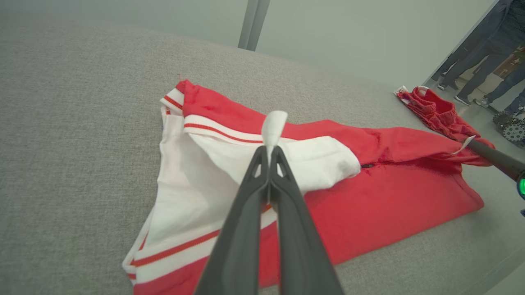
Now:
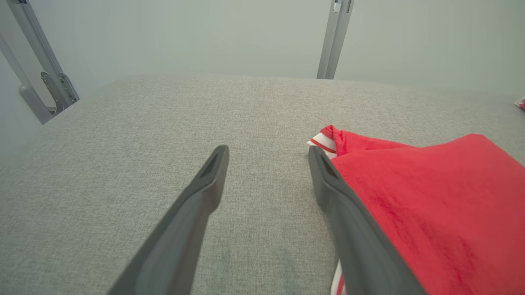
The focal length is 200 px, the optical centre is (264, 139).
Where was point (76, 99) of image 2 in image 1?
out of view
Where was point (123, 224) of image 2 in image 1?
out of view
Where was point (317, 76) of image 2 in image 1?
[238, 45]
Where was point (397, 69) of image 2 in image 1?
[312, 51]
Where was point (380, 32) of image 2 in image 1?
[300, 11]
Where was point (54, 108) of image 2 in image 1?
out of view
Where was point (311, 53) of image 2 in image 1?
[233, 19]
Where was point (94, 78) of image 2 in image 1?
out of view
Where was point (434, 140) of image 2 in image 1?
[329, 118]
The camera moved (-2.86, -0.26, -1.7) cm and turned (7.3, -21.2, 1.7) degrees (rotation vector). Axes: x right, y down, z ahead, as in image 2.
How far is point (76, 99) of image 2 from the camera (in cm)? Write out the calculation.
In image 1: out of view, so can't triangulate
Depth ≈ 76.0 cm
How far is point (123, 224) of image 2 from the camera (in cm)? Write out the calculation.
In image 1: out of view, so can't triangulate
Depth ≈ 16.4 cm
